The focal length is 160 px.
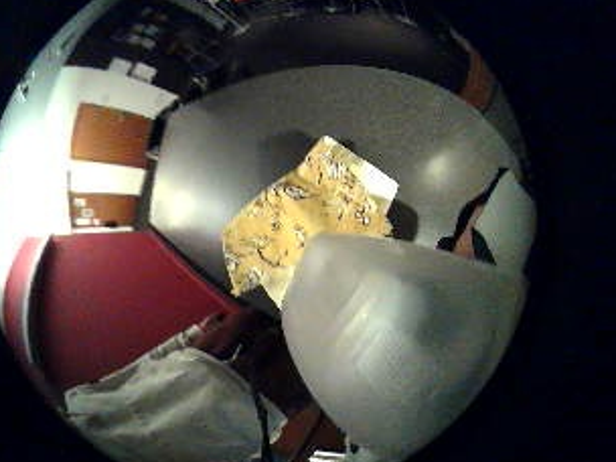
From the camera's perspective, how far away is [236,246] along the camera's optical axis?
0.298m

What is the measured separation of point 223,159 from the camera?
14.62 inches

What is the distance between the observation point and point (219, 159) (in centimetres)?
37.7

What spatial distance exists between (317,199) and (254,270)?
0.628 ft

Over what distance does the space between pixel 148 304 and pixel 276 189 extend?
1.899 m

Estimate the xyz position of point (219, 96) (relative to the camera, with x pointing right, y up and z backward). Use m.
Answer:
(-0.271, 0.468, -0.361)

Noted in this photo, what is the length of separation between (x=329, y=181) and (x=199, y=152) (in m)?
0.455

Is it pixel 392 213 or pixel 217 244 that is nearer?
pixel 392 213

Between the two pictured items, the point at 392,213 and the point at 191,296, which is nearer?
the point at 392,213

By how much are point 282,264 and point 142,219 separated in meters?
4.288

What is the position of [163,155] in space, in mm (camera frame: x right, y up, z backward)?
(-694, 385, -502)

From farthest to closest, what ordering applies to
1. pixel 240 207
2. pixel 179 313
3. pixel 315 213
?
1. pixel 179 313
2. pixel 240 207
3. pixel 315 213

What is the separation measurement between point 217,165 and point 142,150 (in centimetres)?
375.5

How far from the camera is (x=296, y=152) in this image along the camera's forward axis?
309mm

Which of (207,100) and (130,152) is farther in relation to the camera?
(130,152)

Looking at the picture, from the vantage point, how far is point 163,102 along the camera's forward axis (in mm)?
1524

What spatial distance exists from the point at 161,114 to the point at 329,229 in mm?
1785

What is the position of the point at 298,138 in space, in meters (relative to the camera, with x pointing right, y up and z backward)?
(-0.011, 0.196, -0.304)

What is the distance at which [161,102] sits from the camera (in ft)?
4.882

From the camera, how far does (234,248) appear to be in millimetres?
299

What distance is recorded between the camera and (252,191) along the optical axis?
13.79 inches

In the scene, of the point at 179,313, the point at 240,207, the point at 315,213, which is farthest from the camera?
the point at 179,313

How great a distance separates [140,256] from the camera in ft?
4.714
